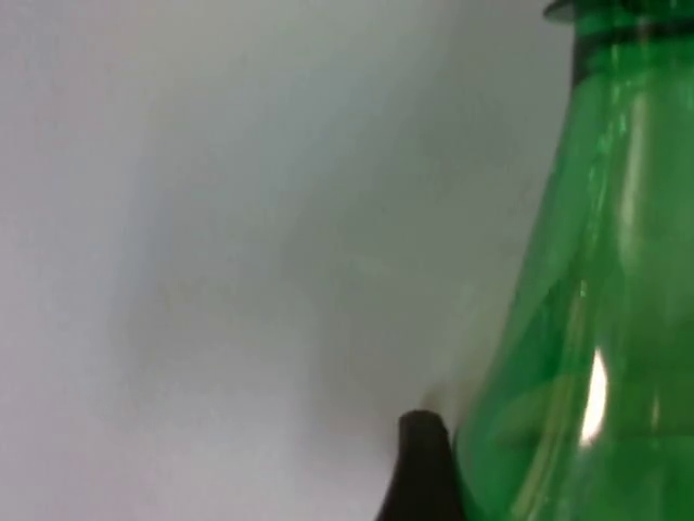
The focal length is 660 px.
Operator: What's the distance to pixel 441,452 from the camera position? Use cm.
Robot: 9.6 centimeters from the camera.
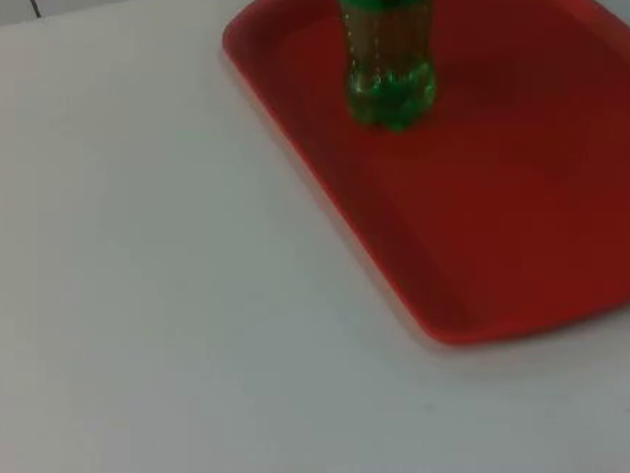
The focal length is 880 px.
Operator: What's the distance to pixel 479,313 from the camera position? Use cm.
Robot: 48.6 centimeters from the camera.
